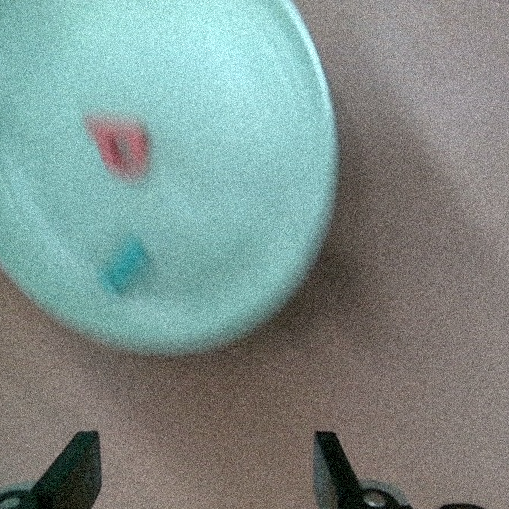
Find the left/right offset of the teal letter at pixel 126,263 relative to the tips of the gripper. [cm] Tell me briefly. Approximately 5.1 centimetres left.
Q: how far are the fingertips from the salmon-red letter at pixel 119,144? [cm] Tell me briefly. 15.6 centimetres from the fingertips.
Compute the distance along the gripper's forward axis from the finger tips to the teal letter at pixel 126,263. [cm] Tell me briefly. 9.4 centimetres or so.
